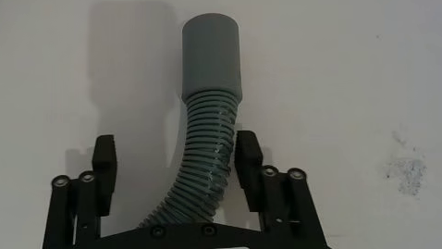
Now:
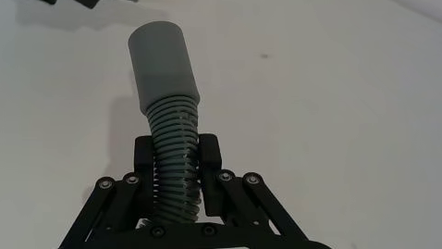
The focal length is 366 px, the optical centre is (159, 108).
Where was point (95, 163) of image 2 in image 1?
[24, 119]
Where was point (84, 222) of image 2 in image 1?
on the gripper
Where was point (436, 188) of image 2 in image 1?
out of view
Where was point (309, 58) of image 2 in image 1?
out of view
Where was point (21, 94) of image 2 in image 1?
out of view
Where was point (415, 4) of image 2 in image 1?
out of view
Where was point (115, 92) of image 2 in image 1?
[27, 16]
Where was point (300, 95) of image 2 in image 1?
out of view
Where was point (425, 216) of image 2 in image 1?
out of view
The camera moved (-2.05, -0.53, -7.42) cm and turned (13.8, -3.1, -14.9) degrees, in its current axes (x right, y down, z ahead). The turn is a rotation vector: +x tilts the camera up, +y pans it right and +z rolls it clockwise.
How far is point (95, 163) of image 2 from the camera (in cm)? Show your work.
Match in image 1: (24, 119)
Lens distortion: small
Corrected for the turn = (24, 119) rotated by (-13.8, 3.1, 14.9) degrees = (33, 174)
Parallax in x = 33 - 95 = -62 px
Pixels from centre = 33 - 159 = -126 px
Depth = (focal length * move right - pixels from centre * move ahead) / parallax = (366 * (-2.05) - (-126) * (-7.42)) / (-62) = (-750.3 - 934.92) / (-62) = -1685.22 / (-62) = 27.2 cm
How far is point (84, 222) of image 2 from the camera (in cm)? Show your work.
Match in image 1: it moves with the camera, so can't triangulate
Depth by eye ≈ 13.6 cm
